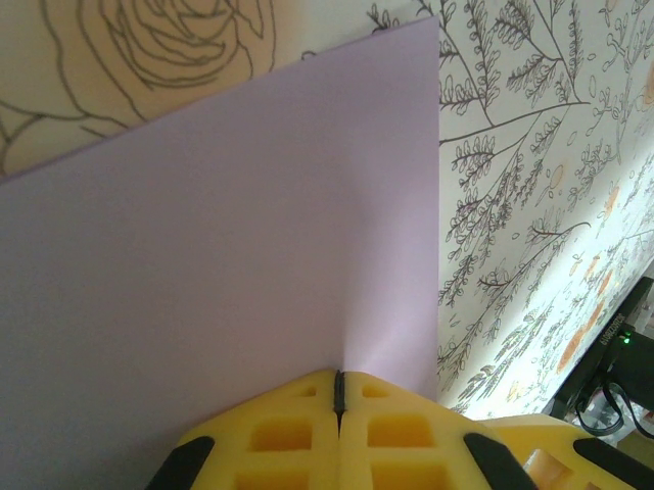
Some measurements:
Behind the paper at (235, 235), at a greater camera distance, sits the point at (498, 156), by 2 in.
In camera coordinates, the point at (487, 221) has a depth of 5 in.
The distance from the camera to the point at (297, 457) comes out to 2 in.
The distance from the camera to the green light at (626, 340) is 15 in.
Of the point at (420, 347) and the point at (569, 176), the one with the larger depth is the point at (569, 176).
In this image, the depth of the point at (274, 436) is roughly 3 in.
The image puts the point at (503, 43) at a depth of 4 in.
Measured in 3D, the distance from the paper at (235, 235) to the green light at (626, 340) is 17 in.
